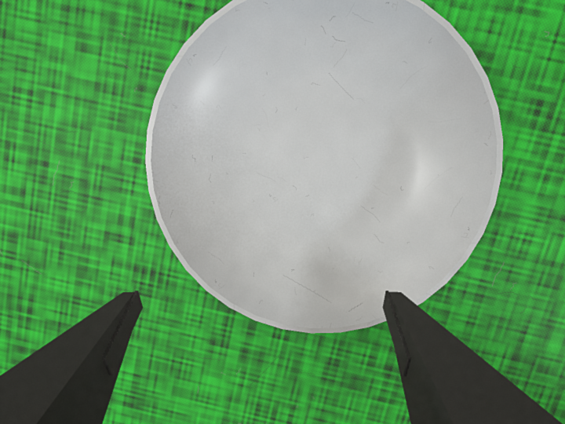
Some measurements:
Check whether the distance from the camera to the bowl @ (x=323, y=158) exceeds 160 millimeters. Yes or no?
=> yes
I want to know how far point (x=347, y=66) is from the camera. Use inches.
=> 8.4 inches
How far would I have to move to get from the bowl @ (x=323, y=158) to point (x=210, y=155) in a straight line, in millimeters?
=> 69 millimeters
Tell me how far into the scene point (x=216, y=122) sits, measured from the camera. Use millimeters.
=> 220 millimeters
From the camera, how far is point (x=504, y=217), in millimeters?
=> 229 millimeters
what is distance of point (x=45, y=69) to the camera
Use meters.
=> 0.233 meters
